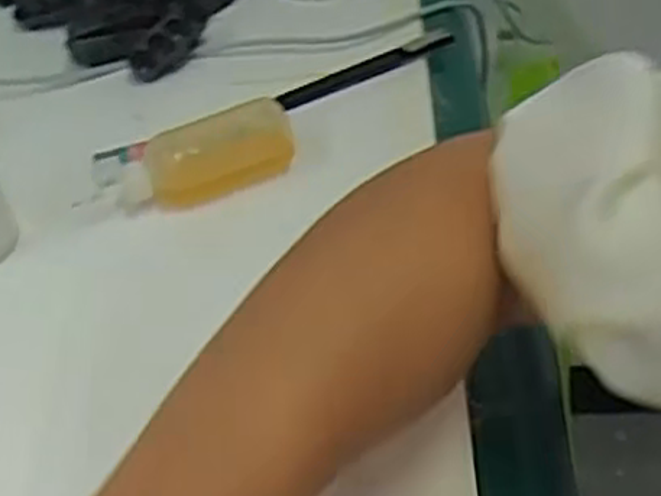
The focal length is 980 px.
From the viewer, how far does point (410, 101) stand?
0.555m

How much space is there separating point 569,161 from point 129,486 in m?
0.158

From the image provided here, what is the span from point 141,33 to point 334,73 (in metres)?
0.120

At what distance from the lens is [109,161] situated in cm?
50.9

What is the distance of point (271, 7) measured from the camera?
64.7 centimetres

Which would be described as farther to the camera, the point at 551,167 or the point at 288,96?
the point at 288,96

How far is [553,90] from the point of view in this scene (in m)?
0.335

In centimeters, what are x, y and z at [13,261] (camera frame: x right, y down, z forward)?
(-15.5, 0.6, 47.0)

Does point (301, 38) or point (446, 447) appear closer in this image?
point (446, 447)

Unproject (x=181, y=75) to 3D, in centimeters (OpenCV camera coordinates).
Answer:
(-8.9, -10.3, 58.1)

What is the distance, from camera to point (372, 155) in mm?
530

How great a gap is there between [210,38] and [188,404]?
35.8cm

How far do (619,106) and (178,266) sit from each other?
24.6 cm

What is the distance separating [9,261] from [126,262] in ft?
0.187

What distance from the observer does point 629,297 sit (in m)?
0.278

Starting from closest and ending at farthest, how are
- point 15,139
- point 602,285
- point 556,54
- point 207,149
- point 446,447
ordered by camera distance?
point 602,285 < point 446,447 < point 207,149 < point 15,139 < point 556,54

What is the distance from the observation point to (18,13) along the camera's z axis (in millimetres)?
637

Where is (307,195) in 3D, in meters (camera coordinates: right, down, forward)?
(-0.012, -0.027, 0.503)

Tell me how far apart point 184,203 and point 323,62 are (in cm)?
15.7

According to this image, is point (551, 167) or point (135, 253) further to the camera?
point (135, 253)

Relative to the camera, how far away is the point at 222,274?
0.486m

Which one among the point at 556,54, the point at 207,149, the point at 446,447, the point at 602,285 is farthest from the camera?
the point at 556,54

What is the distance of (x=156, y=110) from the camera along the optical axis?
579mm
